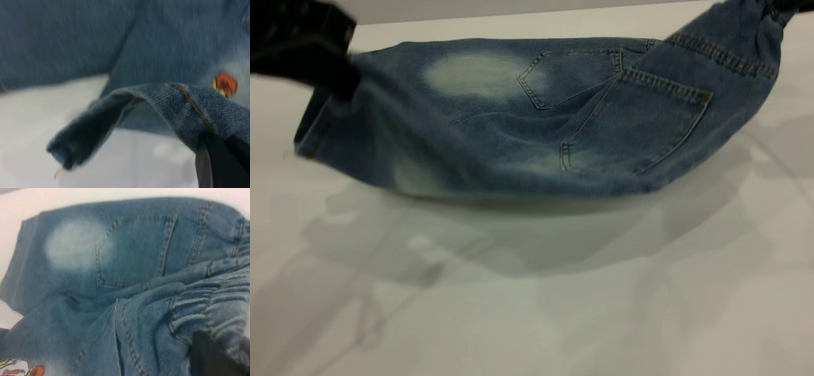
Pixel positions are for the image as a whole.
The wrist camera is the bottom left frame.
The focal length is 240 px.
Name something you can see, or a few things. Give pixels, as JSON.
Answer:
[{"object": "ruffled waistband", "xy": [211, 305]}]

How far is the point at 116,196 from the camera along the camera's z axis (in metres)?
0.475
